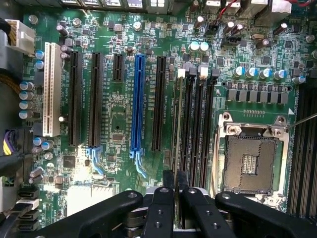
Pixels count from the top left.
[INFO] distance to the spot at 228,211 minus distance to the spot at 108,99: -0.093 metres
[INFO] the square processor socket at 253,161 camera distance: 0.196 metres
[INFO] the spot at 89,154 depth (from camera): 0.179 metres
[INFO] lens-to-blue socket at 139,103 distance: 0.182 metres
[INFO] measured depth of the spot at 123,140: 0.194 metres
